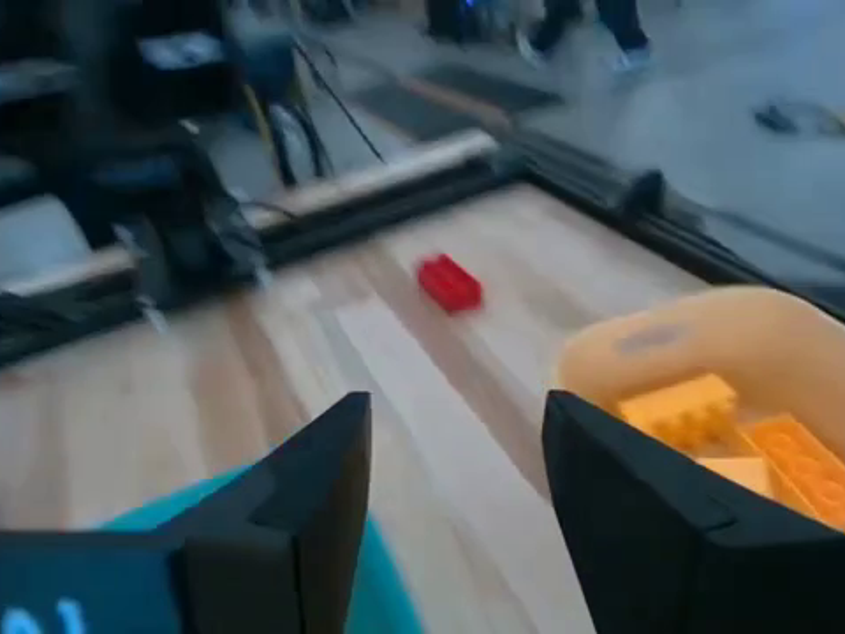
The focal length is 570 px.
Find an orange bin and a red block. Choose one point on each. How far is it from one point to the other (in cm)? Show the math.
Orange bin: pixel (745, 335), depth ~ 32.1 cm
Red block: pixel (453, 287), depth ~ 46.7 cm
Difference across the image ~ 15.7 cm
Depth difference = 46.7 - 32.1 = 14.6 cm
Total distance = sqrt(difference across the image**2 + depth difference**2) = sqrt(15.7**2 + 14.6**2) = 21.4 cm
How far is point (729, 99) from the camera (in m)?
2.90
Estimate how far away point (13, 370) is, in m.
0.50
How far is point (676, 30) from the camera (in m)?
4.00
